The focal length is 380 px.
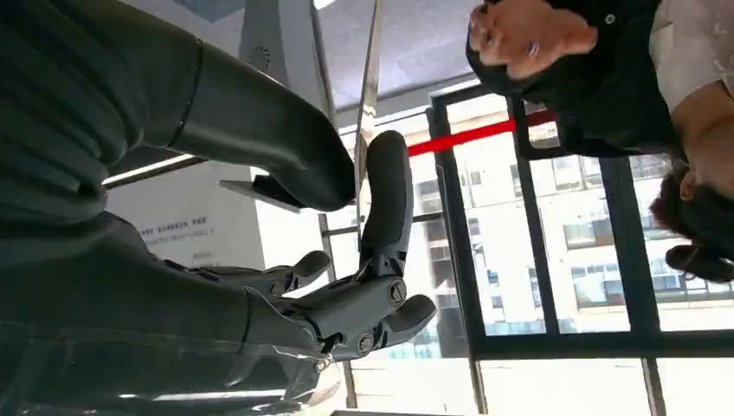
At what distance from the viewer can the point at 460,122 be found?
3.338 m

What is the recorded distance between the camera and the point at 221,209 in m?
3.160

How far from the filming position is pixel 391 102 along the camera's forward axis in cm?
337.9

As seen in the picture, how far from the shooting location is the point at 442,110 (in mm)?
3349

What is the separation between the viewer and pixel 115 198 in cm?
370.3

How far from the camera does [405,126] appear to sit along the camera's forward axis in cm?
358.6

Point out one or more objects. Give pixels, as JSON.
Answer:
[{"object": "card", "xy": [370, 104]}]
